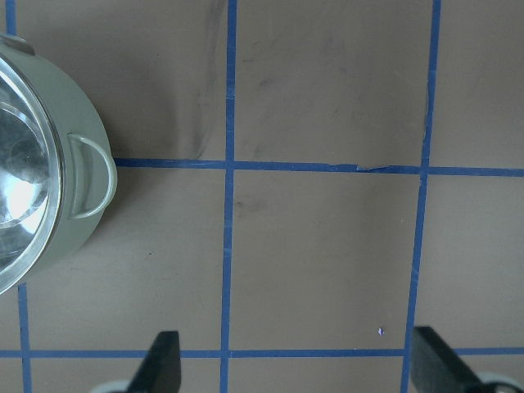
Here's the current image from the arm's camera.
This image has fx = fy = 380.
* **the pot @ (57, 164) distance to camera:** 30.1 cm.
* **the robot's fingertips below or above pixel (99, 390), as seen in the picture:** Above.
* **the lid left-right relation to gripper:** Left.
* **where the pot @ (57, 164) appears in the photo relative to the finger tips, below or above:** Above.
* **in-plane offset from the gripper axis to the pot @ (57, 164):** Left by 17.7 cm; up by 7.1 cm.
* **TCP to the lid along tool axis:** 24.1 cm.
